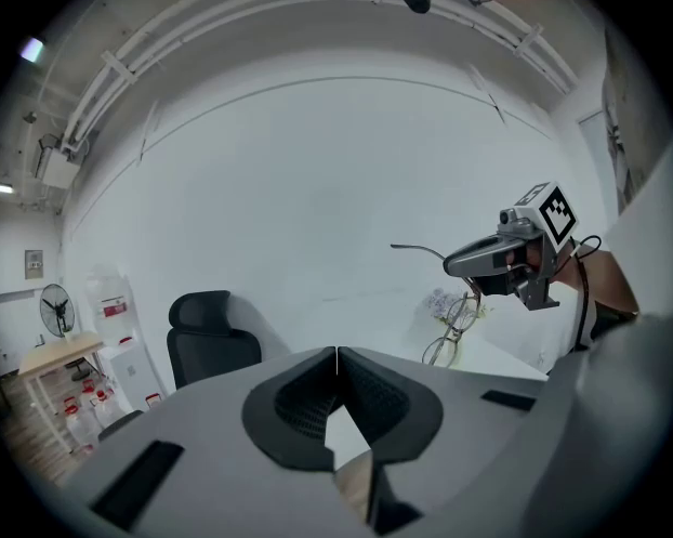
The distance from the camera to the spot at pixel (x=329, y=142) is 56.2 cm.
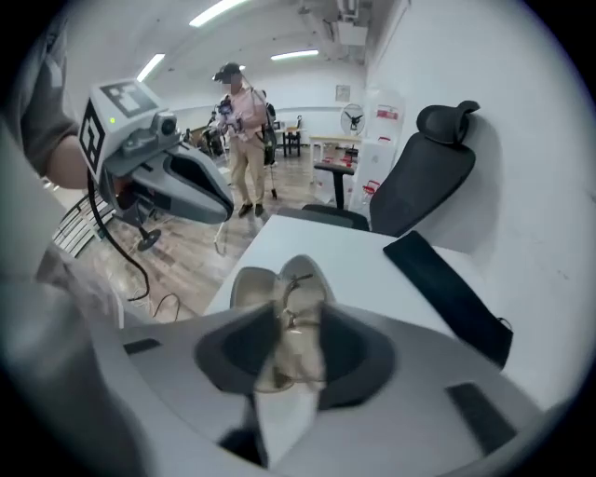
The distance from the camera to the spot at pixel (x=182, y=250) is 124.7 cm.
